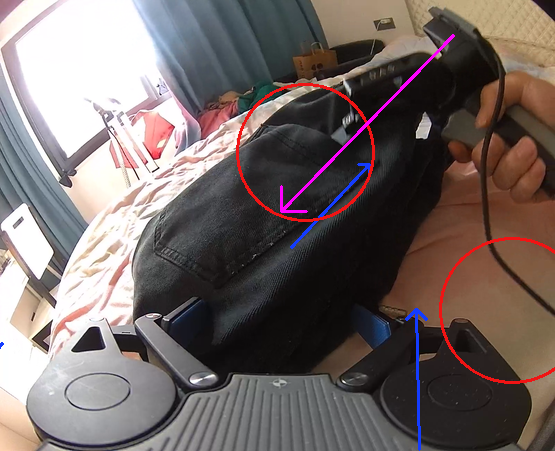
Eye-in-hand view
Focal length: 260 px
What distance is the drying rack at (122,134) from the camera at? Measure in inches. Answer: 40.4
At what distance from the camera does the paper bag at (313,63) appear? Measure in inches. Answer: 60.8
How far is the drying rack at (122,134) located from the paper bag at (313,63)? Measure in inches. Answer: 53.2
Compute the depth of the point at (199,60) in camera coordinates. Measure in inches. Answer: 50.8
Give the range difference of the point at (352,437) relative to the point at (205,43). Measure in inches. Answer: -48.6
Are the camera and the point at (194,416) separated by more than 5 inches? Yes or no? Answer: no
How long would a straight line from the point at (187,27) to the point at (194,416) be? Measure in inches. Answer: 73.4
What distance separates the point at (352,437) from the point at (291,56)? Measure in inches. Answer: 82.8
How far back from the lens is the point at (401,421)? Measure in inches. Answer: 1.7
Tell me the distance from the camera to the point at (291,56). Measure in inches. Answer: 63.1
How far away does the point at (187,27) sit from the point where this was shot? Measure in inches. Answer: 45.6
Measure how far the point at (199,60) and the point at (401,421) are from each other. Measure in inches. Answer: 70.6
